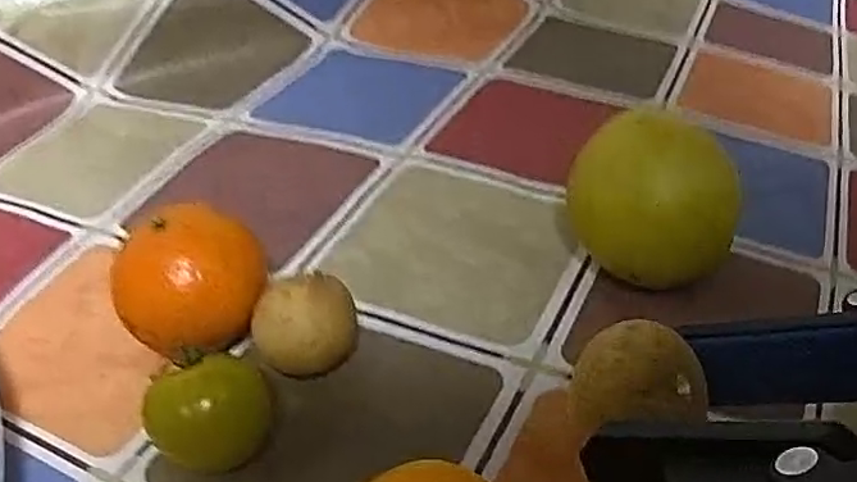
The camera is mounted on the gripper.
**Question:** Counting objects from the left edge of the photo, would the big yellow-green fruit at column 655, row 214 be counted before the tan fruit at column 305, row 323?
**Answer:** no

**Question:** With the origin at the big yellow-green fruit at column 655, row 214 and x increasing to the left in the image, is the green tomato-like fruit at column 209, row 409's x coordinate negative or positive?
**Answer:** positive

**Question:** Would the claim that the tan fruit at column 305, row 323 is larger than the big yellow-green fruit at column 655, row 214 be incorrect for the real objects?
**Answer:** yes

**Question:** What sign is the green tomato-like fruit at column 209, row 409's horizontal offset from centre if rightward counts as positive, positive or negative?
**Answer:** negative

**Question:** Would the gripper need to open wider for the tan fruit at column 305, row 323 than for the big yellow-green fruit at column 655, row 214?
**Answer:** no

